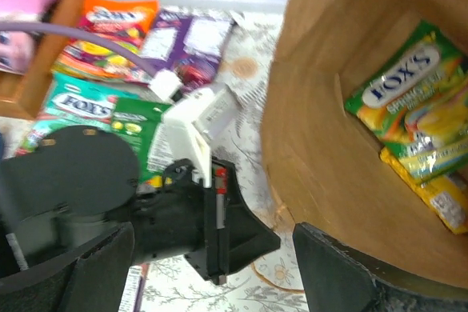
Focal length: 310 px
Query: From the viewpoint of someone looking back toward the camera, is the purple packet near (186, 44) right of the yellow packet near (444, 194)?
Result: yes
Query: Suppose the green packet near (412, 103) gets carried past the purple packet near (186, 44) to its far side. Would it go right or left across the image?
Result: left
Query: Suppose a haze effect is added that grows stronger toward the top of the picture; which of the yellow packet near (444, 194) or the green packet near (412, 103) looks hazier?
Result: the green packet
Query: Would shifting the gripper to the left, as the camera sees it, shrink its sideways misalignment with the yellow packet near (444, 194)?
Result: no
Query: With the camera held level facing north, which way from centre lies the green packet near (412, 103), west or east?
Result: east
